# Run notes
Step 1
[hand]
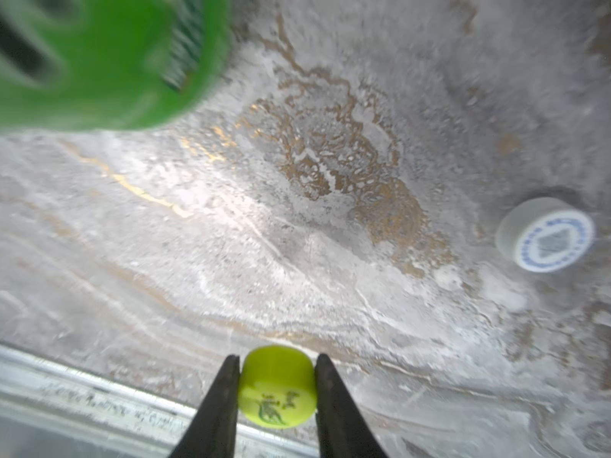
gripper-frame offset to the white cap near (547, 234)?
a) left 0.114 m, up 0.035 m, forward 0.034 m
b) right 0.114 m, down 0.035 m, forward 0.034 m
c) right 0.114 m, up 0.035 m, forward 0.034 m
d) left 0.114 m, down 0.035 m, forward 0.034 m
c) right 0.114 m, up 0.035 m, forward 0.034 m
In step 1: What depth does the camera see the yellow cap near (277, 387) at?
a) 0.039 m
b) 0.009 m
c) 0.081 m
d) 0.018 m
c) 0.081 m
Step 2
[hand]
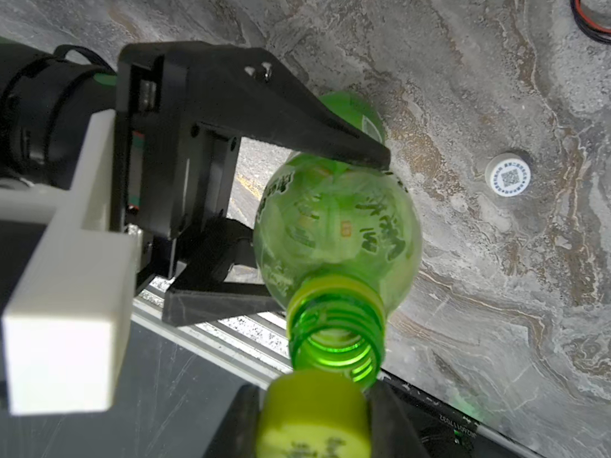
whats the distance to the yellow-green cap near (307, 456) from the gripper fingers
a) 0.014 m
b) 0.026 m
a) 0.014 m
